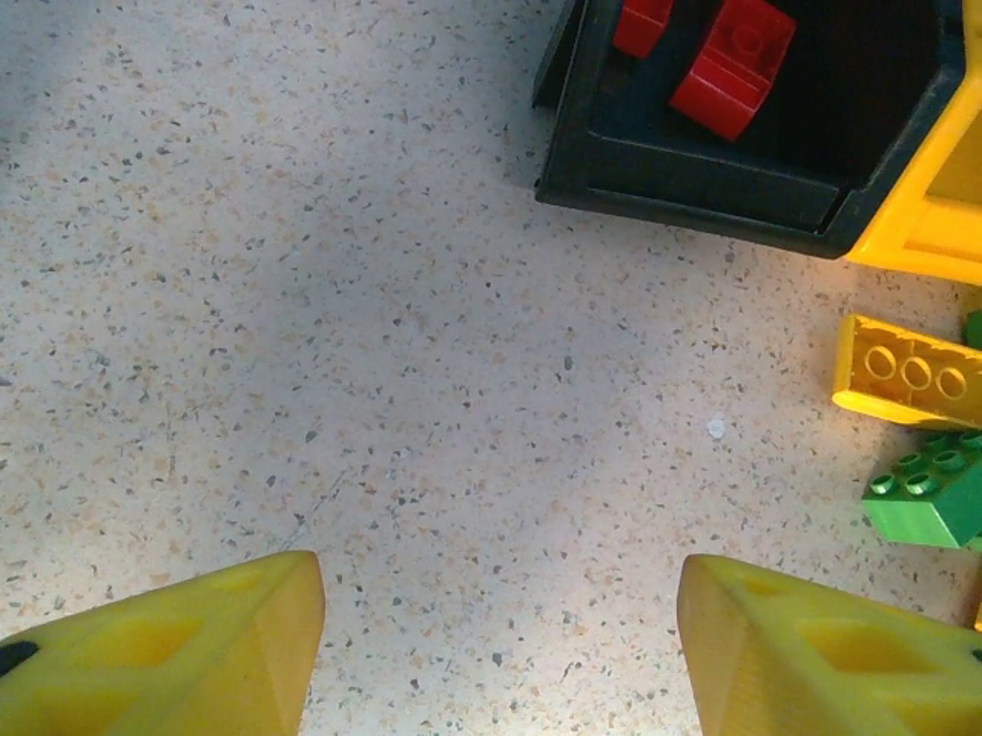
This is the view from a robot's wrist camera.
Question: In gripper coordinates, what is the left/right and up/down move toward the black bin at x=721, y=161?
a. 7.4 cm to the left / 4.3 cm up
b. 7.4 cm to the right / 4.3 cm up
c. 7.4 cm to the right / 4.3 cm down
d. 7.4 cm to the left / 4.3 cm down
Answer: b

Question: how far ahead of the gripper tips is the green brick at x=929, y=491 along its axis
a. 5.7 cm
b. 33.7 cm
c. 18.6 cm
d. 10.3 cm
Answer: d

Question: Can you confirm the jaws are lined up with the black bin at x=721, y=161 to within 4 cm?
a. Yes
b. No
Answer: b

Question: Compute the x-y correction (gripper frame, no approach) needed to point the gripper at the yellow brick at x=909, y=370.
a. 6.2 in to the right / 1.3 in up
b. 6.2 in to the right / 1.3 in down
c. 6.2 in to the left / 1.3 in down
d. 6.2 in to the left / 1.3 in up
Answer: b

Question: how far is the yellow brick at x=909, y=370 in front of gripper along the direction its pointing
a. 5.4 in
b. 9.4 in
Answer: a

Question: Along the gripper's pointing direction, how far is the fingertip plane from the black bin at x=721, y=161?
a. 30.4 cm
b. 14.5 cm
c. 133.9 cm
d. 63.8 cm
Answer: b

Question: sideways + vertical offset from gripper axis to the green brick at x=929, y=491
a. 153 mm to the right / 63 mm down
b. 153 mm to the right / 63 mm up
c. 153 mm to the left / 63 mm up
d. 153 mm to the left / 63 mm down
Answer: a

